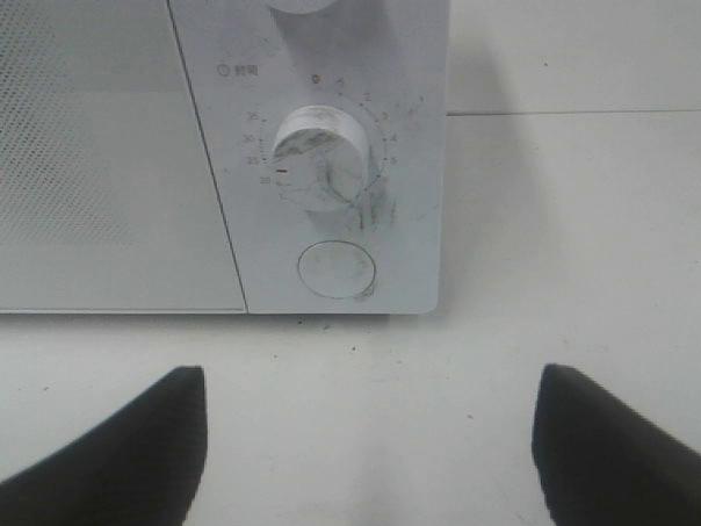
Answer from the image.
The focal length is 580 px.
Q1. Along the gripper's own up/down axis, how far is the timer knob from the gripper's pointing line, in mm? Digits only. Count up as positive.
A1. 31

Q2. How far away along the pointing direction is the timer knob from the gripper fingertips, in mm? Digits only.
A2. 107

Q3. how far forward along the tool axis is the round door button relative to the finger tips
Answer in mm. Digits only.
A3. 144

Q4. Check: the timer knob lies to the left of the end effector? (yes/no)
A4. Yes.

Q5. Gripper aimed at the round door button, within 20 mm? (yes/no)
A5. No.

